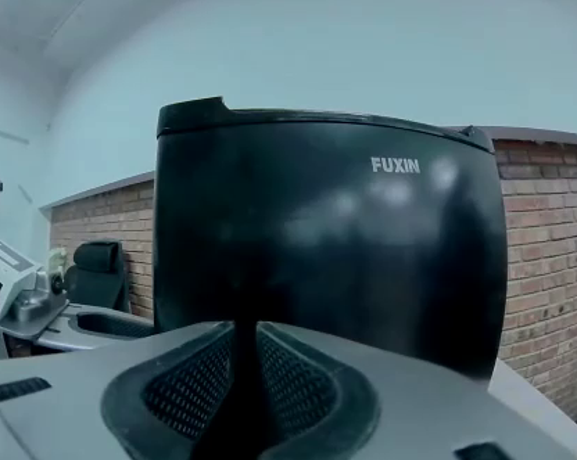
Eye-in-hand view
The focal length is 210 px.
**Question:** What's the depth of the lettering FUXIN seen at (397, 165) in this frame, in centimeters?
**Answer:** Roughly 13.3 centimeters

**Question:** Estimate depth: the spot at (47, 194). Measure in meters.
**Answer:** Roughly 1.116 meters

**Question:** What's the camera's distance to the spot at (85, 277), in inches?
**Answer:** Roughly 31.5 inches

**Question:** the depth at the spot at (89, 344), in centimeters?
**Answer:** Roughly 8.6 centimeters

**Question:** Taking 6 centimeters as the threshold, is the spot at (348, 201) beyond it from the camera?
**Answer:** Yes

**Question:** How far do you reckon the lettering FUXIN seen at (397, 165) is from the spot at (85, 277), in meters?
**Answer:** Roughly 1.382 meters

